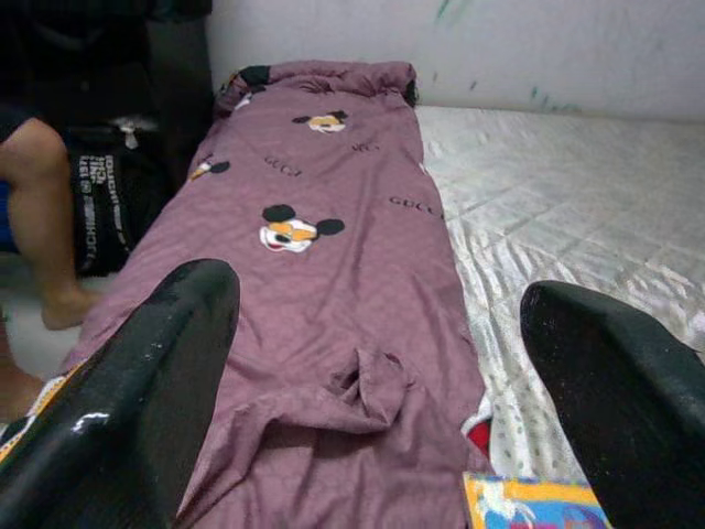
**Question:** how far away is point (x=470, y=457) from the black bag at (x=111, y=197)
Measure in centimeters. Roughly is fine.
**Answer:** 105 cm.

